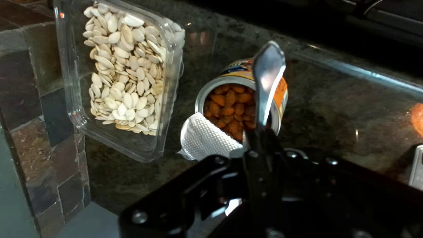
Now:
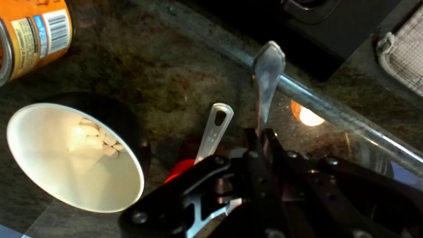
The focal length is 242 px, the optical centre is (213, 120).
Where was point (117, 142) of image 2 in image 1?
hidden
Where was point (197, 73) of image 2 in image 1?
[400, 121]
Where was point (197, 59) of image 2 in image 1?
[402, 110]
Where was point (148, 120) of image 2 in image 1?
hidden
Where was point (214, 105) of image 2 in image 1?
[418, 147]
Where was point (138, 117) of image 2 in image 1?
hidden
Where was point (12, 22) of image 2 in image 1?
[279, 108]
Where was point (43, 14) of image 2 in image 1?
[283, 97]
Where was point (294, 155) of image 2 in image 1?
on the gripper
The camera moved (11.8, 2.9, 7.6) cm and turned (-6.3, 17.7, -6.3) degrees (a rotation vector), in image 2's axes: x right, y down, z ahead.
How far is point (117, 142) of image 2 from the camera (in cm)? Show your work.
Same point in image 1: hidden, so can't triangulate
Depth by eye ~ 24.3 cm
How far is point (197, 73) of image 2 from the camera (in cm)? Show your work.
Same point in image 1: (400, 121)
Lens distortion: small
Without the rotation = (400, 121) rotated by (6.3, -17.7, 6.3) degrees = (302, 110)
Parallax in x = 302 - 197 = 105 px
Pixels from centre = 302 - 213 = 89 px
Depth = (focal length * move right - pixels from centre * move ahead) / parallax = (242 * 11.8 - 89 * 7.6) / 105 = (2855.6 - 676.4) / 105 = 2179.2 / 105 = 20.8 cm
